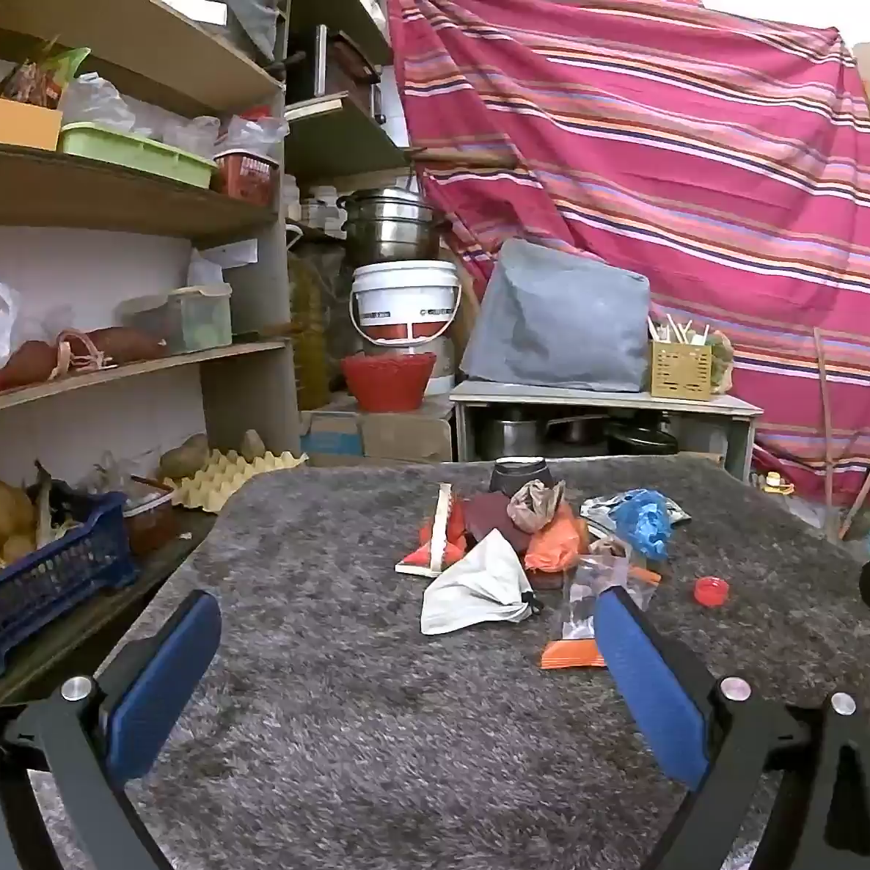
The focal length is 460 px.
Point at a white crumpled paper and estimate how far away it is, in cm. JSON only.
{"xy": [474, 587], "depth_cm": 33.9}
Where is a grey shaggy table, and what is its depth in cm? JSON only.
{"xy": [331, 697], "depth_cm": 26.1}
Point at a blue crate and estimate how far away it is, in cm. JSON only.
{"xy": [38, 580], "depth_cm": 39.9}
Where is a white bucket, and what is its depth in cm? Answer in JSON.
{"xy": [405, 301], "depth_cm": 114.7}
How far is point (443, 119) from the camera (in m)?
1.153
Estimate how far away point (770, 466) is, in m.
1.191
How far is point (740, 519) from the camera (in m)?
0.430
